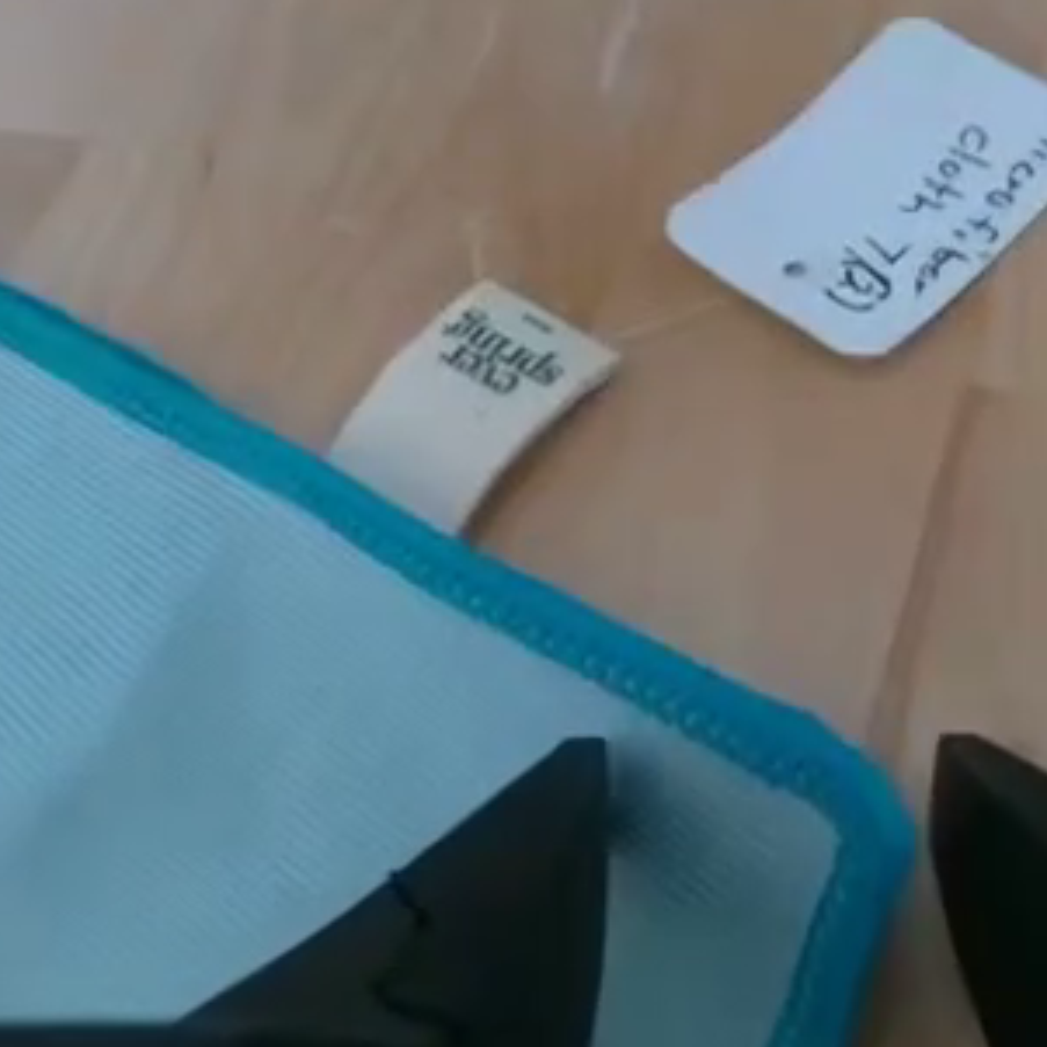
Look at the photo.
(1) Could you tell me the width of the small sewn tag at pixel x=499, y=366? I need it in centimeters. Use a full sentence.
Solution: Measured across, the small sewn tag at pixel x=499, y=366 comes to 2.9 centimeters.
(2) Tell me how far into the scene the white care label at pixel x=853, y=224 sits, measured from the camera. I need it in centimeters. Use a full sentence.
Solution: The range from the camera to the white care label at pixel x=853, y=224 is 13.2 centimeters.
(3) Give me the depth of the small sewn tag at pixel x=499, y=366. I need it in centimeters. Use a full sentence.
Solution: From where the picture was taken, the small sewn tag at pixel x=499, y=366 is about 13.3 centimeters away.
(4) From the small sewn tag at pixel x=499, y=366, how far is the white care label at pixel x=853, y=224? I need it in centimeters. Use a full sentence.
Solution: The 3D distance between the small sewn tag at pixel x=499, y=366 and the white care label at pixel x=853, y=224 comes to 4.5 centimeters.
